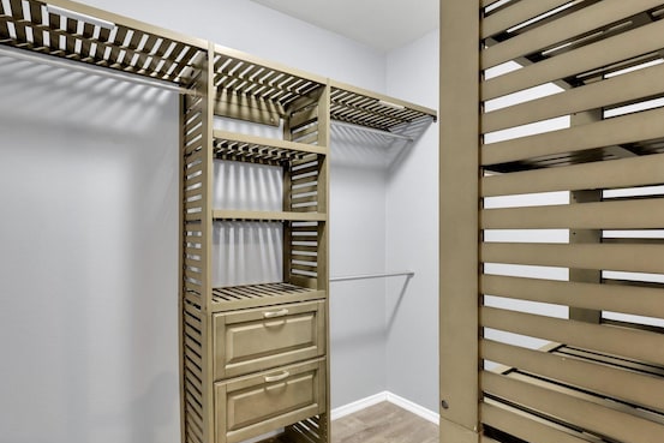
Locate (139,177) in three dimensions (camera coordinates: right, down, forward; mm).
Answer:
(-967, -223, 1883)

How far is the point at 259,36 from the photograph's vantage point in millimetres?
2297

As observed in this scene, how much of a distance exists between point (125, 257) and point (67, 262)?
0.78 feet

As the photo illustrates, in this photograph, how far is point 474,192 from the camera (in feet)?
1.66

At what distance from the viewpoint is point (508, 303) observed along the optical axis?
2205mm

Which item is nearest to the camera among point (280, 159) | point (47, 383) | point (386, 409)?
point (47, 383)

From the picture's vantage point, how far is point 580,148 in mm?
428

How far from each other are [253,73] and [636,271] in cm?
184

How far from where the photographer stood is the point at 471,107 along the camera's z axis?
0.51 metres

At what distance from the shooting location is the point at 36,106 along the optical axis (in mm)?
1631

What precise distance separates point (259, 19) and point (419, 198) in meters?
1.55

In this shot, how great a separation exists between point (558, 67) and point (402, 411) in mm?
2767

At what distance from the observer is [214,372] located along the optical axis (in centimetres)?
165

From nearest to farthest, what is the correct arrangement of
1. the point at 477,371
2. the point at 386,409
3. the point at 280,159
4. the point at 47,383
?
the point at 477,371, the point at 47,383, the point at 280,159, the point at 386,409

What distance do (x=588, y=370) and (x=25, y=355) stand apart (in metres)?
2.02

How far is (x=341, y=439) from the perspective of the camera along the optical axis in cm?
235

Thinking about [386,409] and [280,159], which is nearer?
[280,159]

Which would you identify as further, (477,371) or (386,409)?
(386,409)

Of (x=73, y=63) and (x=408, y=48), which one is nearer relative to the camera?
(x=73, y=63)

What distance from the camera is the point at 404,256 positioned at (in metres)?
2.83

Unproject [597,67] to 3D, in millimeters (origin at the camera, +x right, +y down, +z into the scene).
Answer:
(277, -160, 413)

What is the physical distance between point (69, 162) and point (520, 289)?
75.5 inches

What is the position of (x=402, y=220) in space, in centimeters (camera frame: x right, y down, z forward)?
(52, -1, 285)
